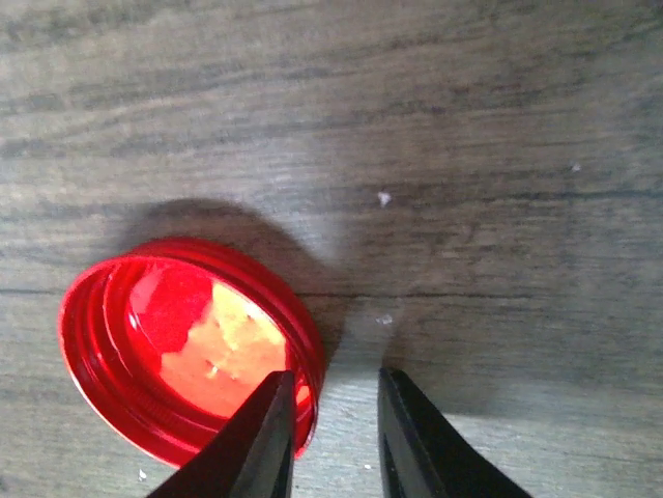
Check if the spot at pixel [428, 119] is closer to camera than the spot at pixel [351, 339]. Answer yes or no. Yes.
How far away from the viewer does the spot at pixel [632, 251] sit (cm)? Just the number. 7
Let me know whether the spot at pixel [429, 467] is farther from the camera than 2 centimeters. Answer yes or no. Yes.
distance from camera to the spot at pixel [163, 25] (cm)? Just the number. 7
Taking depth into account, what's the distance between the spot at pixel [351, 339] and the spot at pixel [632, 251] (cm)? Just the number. 6
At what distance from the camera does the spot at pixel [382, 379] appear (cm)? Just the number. 9
